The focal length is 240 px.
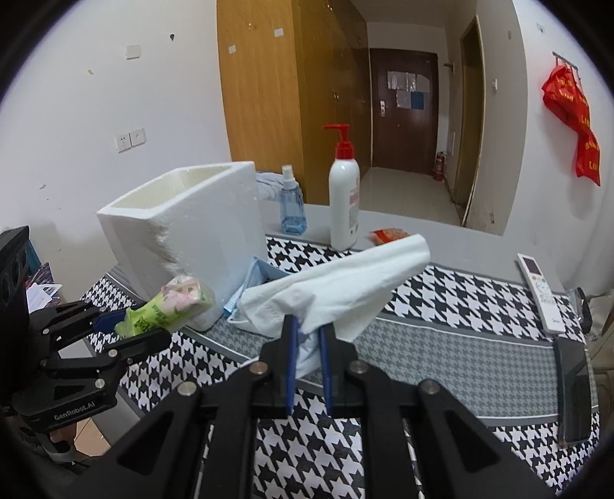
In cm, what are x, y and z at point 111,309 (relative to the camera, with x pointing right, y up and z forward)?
(-34.2, -8.4, 30.0)

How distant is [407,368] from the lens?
21.1 centimetres

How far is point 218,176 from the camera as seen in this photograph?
24.1cm

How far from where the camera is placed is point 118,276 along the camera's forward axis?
374mm

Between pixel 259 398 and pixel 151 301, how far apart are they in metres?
0.12

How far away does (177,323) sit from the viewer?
149mm

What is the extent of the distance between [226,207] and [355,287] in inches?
7.92

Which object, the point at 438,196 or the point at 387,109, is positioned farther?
the point at 387,109

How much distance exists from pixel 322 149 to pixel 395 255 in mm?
1705

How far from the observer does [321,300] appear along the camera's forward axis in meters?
0.11

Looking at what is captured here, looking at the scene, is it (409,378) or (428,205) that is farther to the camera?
(428,205)

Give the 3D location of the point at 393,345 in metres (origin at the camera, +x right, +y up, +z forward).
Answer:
(0.096, -0.093, 0.236)

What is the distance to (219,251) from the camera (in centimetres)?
26.2

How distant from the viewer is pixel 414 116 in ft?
9.08

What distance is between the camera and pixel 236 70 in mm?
1122

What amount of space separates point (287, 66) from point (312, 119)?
16.32 inches

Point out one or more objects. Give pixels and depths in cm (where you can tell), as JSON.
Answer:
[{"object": "remote", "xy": [541, 291]}, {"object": "blue spray bottle", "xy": [291, 207], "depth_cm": 41.5}, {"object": "white folded tissue", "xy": [337, 288], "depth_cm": 11.7}, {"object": "white pump bottle", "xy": [344, 199], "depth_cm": 33.2}, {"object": "dark phone", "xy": [573, 387]}, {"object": "red snack packet", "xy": [389, 235], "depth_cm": 37.5}]

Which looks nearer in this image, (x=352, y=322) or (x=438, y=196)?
(x=352, y=322)
